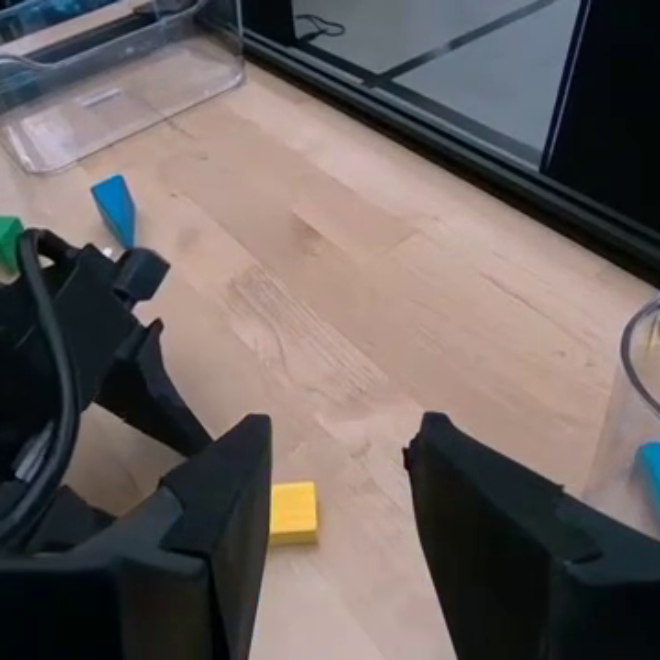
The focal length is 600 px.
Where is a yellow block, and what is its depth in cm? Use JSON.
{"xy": [294, 495], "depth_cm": 27.2}
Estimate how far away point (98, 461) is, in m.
0.312
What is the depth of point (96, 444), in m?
0.319
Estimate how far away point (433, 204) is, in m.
0.415
